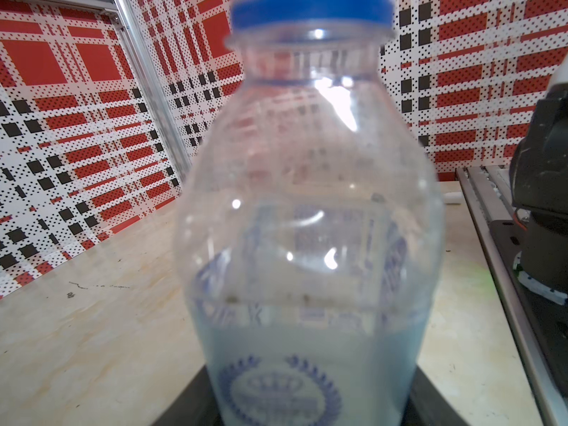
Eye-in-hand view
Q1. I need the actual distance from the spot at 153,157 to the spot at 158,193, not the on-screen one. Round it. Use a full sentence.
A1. In the real scene, the spot at 153,157 and the spot at 158,193 are separated by 0.09 m, point to point.

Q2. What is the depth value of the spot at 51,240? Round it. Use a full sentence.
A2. The spot at 51,240 lies at roughly 0.55 m from the camera.

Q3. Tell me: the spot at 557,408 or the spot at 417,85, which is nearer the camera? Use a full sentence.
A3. In the comparison between the spot at 557,408 and the spot at 417,85, the closer to the camera is the spot at 557,408.

